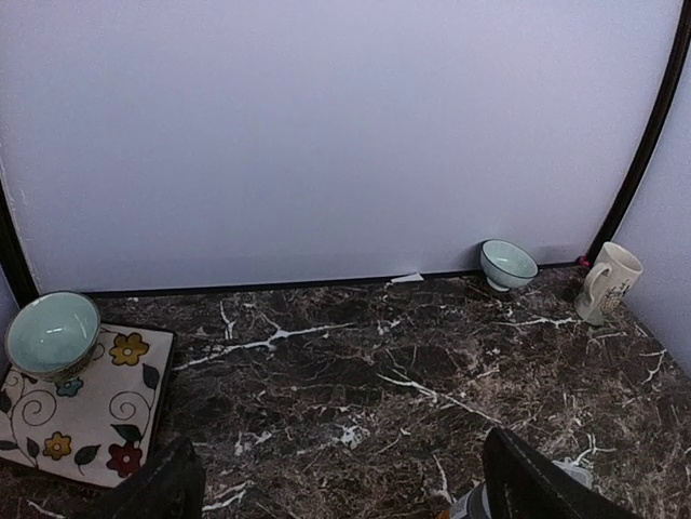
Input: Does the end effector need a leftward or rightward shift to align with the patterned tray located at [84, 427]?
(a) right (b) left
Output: b
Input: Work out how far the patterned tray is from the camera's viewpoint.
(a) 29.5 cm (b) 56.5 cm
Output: a
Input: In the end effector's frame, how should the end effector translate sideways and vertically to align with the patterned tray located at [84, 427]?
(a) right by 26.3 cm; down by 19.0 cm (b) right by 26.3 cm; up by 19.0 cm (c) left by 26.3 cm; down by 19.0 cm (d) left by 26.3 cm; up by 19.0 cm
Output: c
